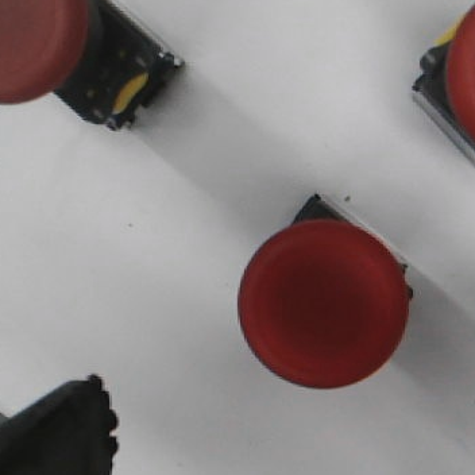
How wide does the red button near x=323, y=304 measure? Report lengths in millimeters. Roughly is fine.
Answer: 37
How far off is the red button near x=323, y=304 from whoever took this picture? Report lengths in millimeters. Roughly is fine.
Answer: 146
